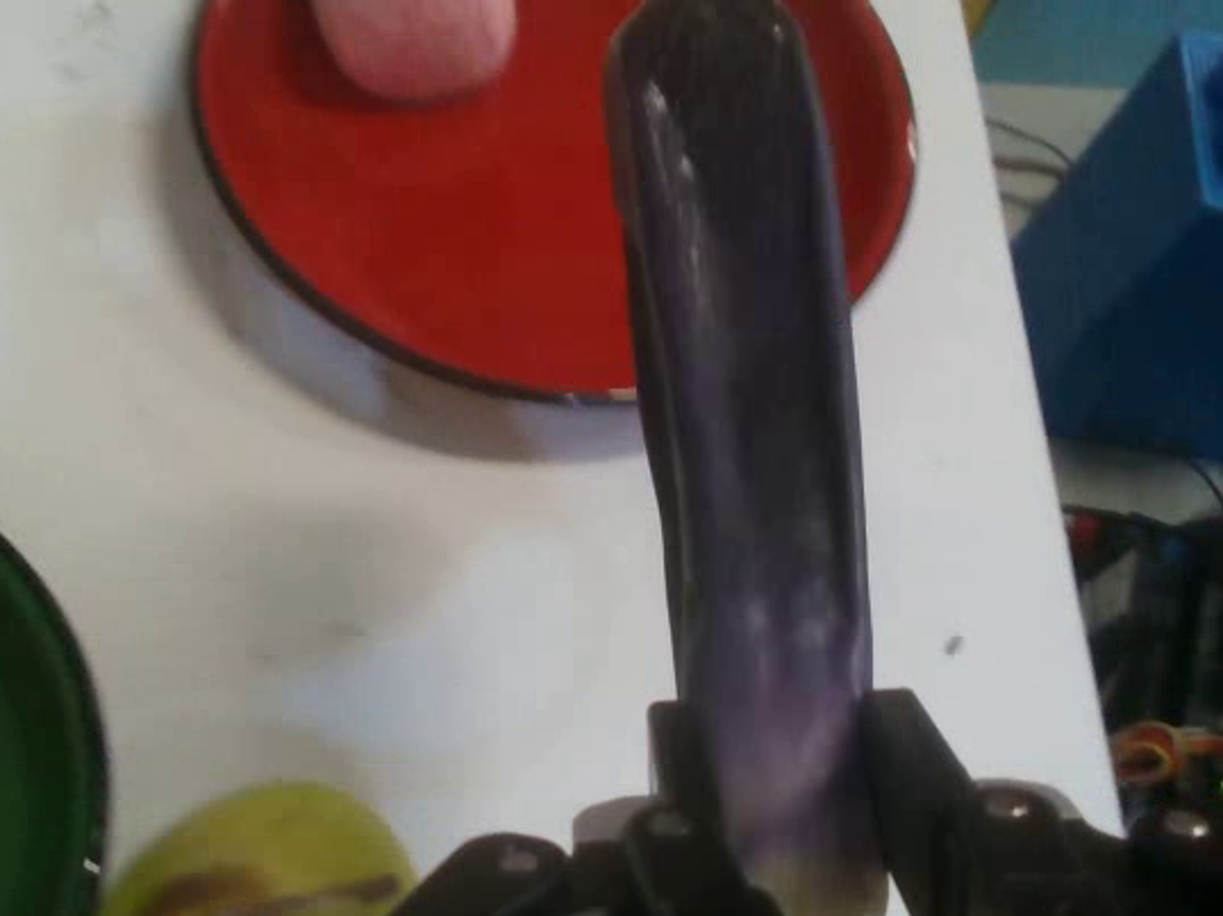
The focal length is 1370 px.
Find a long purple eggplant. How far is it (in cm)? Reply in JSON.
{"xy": [714, 123], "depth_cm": 18.0}
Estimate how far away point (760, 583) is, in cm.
18.1
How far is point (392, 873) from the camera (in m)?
0.32
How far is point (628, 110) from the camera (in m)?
0.18
